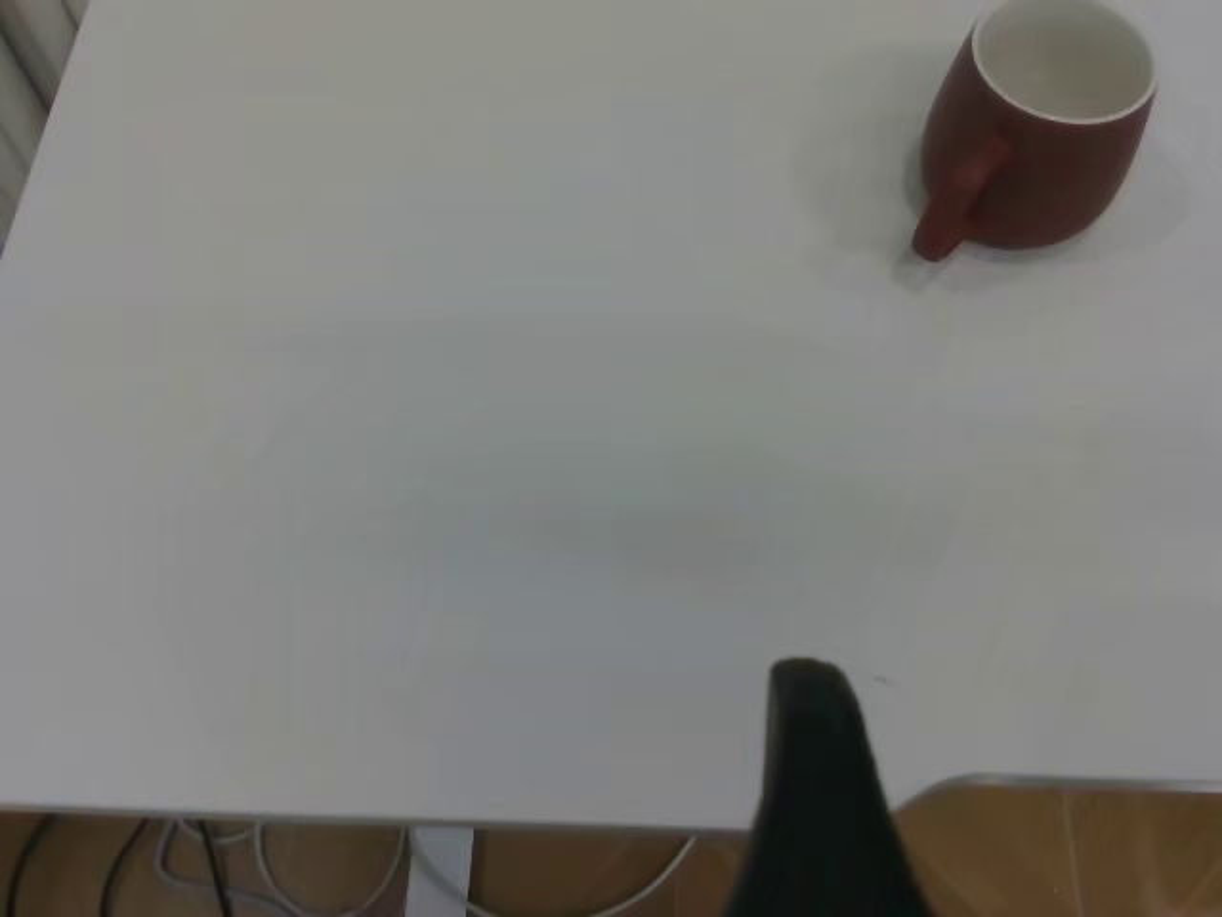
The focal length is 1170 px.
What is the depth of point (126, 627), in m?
0.49
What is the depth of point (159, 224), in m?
0.58
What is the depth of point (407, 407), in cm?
53.7
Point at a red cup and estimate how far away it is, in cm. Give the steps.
Location: (1045, 96)
Edge pixels: (935, 105), (1127, 169)
Size in the image = √((1127 − 935)² + (169 − 105)²) = 202 px
Physical size ≈ 8.9 cm
Distance from the camera = focal length × physical size / size in the image = 1170 × 8.9 / 202 = 51.5 cm
